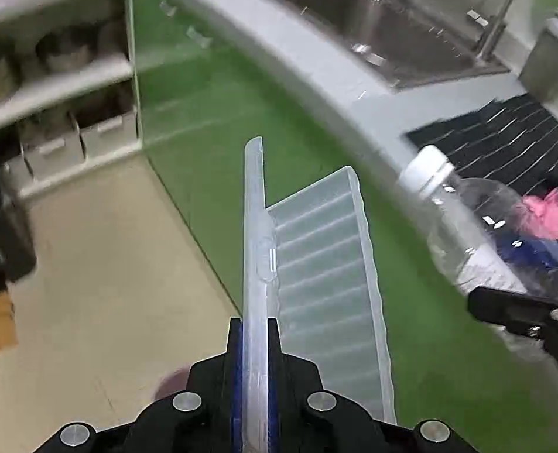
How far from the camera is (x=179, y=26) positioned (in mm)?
572

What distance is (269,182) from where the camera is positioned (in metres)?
0.53

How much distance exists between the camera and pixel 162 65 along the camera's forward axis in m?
0.74

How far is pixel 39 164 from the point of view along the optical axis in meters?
1.00

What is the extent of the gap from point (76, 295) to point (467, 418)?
1.05 m

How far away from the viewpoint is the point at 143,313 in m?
0.98

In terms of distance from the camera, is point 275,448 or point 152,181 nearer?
point 275,448

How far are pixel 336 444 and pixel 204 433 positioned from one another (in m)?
0.03

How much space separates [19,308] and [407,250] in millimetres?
1115

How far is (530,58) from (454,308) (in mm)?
512

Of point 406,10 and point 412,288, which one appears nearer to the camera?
point 412,288

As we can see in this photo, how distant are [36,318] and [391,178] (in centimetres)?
107.2

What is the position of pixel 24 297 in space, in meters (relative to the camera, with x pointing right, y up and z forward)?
(-0.804, -0.218, 0.921)

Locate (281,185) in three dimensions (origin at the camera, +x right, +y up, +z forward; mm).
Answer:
(4, 58, 504)

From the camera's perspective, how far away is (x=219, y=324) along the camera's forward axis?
1.01 metres

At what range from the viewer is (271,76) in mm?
401

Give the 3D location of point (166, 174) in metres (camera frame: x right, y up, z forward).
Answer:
(-0.360, 0.170, 1.114)

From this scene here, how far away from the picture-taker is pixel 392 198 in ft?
1.05

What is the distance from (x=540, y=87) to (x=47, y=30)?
4.541ft

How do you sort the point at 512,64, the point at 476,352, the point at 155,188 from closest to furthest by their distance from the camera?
the point at 476,352 < the point at 512,64 < the point at 155,188

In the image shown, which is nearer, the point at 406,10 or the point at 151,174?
the point at 406,10

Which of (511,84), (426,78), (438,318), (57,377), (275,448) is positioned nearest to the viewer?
(275,448)

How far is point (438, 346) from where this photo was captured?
13.48 inches
